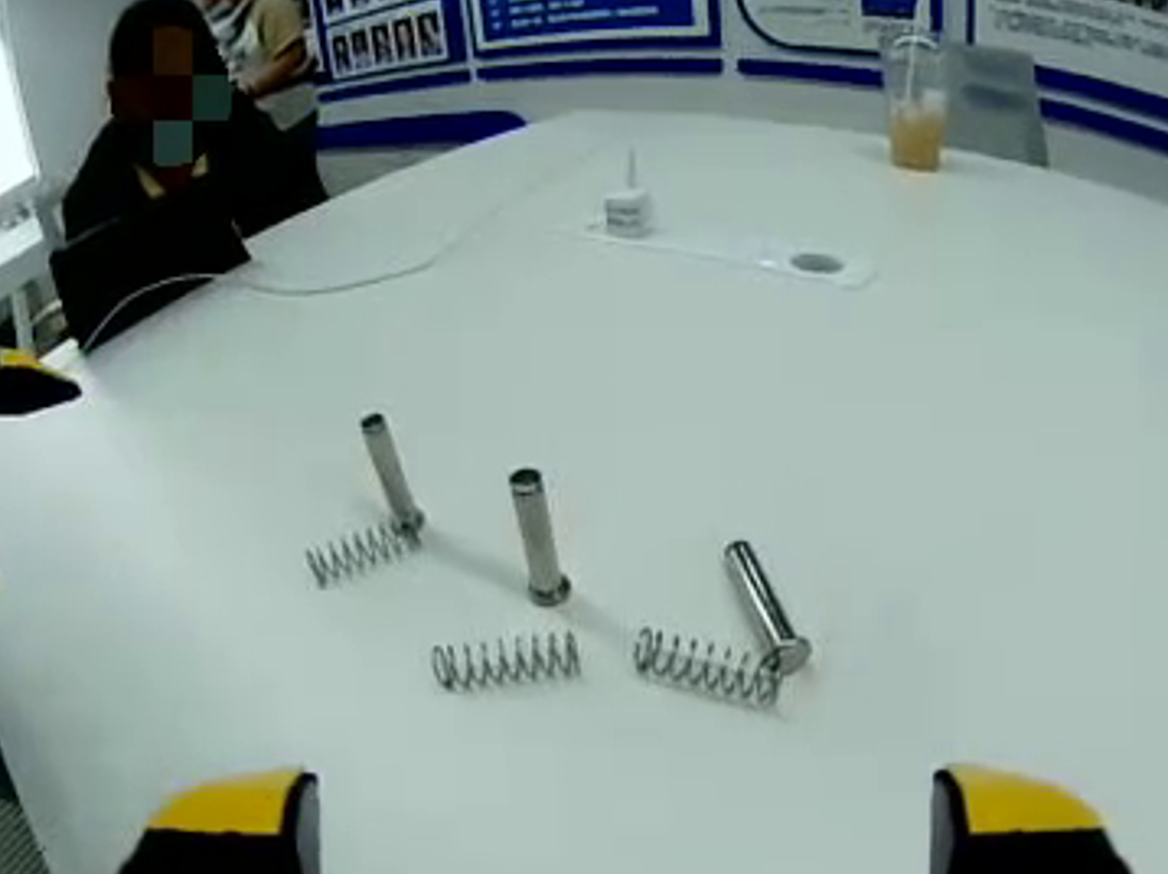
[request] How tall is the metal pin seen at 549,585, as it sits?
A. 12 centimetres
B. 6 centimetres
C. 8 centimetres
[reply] B. 6 centimetres
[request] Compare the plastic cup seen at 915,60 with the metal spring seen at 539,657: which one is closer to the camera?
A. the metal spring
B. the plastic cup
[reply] A. the metal spring
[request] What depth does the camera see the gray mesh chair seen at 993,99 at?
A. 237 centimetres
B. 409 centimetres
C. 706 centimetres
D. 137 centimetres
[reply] D. 137 centimetres
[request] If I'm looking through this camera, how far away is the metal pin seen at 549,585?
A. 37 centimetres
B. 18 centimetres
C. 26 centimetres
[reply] C. 26 centimetres
